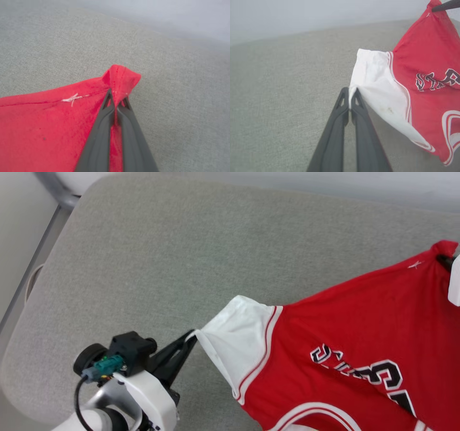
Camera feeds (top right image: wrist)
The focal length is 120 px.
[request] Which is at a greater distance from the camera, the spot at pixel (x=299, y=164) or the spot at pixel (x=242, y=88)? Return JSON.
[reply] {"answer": "spot at pixel (x=242, y=88)"}
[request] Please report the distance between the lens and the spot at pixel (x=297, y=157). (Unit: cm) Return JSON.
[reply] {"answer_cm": 20.3}
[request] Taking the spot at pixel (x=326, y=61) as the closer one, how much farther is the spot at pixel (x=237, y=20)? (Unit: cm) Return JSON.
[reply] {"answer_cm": 14.8}
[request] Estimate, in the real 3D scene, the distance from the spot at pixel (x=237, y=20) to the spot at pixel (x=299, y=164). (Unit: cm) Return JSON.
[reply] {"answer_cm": 58.8}
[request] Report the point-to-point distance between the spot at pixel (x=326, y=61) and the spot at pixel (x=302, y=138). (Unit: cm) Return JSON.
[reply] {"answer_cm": 18.9}
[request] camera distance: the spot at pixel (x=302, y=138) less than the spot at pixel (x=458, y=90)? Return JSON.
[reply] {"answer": true}
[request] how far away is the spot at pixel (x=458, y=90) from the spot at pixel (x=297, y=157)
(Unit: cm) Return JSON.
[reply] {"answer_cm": 38.0}
